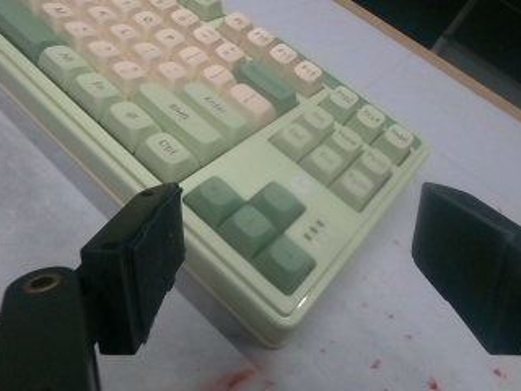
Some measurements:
<question>Jaw opening for the Ctrl key at pixel column 163, row 153 (cm)? Just the number.</question>
<answer>2</answer>
<question>I need to know which is nearer the camera, the Ctrl key at pixel column 163, row 153 or the keyboard.</question>
<answer>Ctrl key</answer>
